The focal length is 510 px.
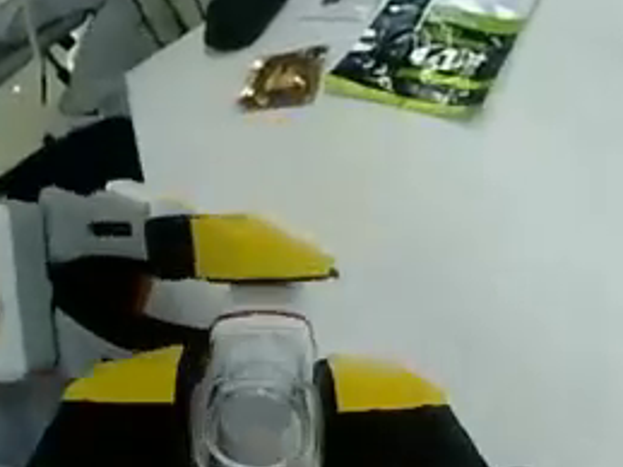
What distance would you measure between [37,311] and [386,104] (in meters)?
0.239

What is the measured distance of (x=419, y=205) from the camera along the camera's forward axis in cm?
27.9

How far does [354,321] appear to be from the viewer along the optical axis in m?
0.256

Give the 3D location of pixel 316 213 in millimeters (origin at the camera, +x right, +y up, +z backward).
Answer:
(3, 12, -300)

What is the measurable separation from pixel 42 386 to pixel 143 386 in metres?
0.275

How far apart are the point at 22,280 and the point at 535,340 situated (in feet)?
0.735

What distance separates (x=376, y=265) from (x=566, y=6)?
0.764 feet

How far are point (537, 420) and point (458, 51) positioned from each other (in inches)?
9.12

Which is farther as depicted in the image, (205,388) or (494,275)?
(494,275)

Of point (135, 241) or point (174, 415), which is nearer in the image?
point (174, 415)

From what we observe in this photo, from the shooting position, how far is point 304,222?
30.0cm

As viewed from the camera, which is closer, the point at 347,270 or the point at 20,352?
the point at 20,352

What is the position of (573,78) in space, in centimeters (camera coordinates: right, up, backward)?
(16.7, 8.9, -27.9)

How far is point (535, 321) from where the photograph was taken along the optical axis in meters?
0.221

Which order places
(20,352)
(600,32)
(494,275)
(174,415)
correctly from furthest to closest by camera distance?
(600,32) > (494,275) > (20,352) > (174,415)

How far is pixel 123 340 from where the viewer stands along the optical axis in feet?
0.672

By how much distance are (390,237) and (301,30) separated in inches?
8.36

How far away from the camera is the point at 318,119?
338 millimetres

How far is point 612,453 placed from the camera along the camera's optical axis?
17.6cm

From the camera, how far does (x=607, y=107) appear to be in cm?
26.1

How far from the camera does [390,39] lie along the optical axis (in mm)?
342

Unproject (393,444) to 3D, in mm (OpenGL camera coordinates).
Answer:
(15, -37, -83)

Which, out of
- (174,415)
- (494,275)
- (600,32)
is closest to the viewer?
(174,415)
